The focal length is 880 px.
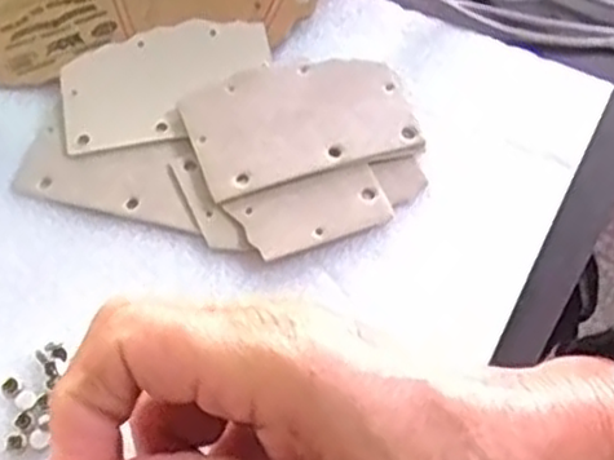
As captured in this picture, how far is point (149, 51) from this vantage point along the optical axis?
1.183 ft

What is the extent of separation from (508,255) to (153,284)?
129 millimetres

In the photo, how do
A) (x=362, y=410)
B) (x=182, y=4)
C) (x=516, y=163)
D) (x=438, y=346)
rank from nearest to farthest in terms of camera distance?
(x=362, y=410), (x=438, y=346), (x=516, y=163), (x=182, y=4)

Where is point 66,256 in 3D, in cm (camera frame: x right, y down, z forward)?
(-8.8, 1.0, 32.3)

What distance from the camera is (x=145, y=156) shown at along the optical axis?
0.337 meters

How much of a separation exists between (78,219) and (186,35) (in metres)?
0.092

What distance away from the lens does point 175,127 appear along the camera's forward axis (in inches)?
13.42

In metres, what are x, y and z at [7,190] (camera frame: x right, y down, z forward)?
(-0.115, -0.015, 0.338)

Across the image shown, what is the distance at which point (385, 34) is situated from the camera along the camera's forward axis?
0.375 meters

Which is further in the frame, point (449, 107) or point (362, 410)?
point (449, 107)

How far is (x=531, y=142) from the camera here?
1.113 ft

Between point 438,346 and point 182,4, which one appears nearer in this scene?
point 438,346

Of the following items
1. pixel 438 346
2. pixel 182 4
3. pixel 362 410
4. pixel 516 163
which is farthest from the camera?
pixel 182 4

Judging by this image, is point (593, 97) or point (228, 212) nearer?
point (228, 212)

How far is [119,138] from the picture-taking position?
0.341 m

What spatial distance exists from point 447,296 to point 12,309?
155 millimetres

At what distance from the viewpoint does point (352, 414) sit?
7.61 inches

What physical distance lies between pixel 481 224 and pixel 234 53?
0.123 metres

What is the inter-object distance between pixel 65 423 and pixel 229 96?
17.4 centimetres

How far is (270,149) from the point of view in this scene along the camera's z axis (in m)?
0.329

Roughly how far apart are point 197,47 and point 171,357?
194 millimetres

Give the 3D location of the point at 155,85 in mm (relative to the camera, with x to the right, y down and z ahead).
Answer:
(-61, -58, 353)

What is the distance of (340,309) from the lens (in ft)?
1.010
